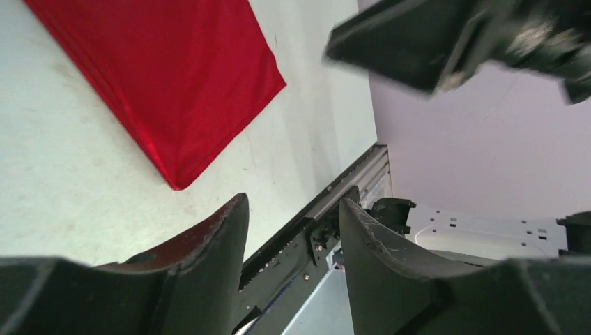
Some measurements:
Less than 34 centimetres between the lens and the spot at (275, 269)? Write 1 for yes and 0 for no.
0
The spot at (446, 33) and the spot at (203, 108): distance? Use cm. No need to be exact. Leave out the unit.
25
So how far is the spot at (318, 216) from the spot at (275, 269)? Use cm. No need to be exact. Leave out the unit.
13
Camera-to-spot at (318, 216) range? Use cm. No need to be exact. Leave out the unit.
54
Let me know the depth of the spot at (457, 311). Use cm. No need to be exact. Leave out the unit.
5
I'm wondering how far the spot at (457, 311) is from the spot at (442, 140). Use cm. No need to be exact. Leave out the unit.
75
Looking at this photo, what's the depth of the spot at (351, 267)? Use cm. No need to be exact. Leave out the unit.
11
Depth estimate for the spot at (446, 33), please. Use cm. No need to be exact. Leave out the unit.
19
